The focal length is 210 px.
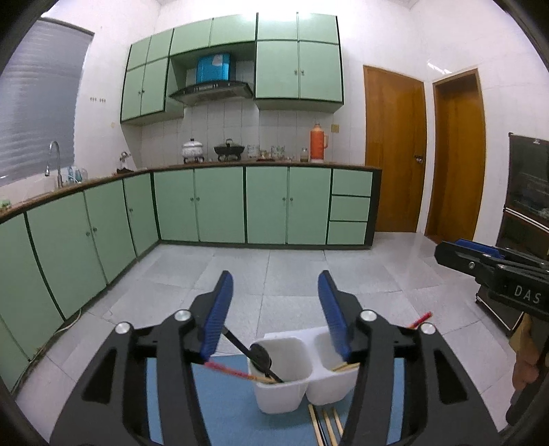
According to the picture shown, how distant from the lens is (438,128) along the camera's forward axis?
6.043 feet

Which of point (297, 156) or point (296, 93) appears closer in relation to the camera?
point (296, 93)

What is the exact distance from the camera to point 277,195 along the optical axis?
1.748 metres

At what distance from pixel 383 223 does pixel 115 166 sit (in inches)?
124.64

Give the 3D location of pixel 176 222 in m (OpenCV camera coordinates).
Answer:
(-0.957, -0.033, 1.868)

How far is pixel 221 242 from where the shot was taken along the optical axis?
192.1 centimetres

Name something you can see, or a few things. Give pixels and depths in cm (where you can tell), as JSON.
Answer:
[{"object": "blue mat", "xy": [226, 405]}, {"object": "green kitchen counter", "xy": [261, 202], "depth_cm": 177.5}, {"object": "orange thermos", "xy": [318, 142], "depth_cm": 166.0}, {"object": "dark cabinet", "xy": [528, 192]}, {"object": "tiled floor", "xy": [275, 268], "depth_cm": 159.6}, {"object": "white two-cup utensil holder", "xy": [295, 374]}]

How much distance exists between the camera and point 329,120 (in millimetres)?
2026

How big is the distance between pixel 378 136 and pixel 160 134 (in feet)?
8.381

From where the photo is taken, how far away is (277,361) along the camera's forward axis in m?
0.223

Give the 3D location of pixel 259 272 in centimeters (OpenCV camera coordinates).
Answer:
(-12.8, 34.8, 152.2)

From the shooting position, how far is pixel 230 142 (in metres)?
1.828

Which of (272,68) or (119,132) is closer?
(272,68)

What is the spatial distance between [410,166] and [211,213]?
7.641 feet

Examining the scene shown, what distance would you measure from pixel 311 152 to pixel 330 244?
841 millimetres

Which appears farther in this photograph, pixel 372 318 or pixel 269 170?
pixel 269 170

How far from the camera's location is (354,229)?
1814 millimetres

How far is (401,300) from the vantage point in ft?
3.748
